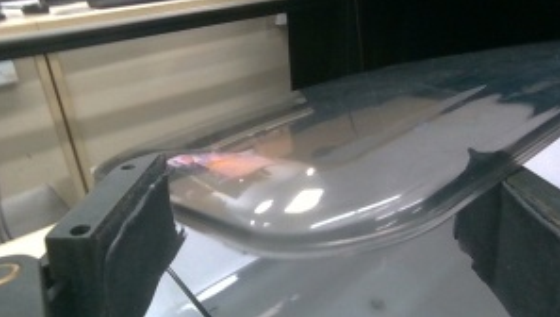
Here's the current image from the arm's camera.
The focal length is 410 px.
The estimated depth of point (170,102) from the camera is 1.5 metres.
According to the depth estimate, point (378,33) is 1.4 metres from the camera.
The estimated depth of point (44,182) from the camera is 1.3 metres.
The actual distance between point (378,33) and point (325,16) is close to 0.2 metres.
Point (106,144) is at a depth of 1.4 metres.
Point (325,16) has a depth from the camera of 1.4 metres.
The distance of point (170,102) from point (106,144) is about 0.3 metres.
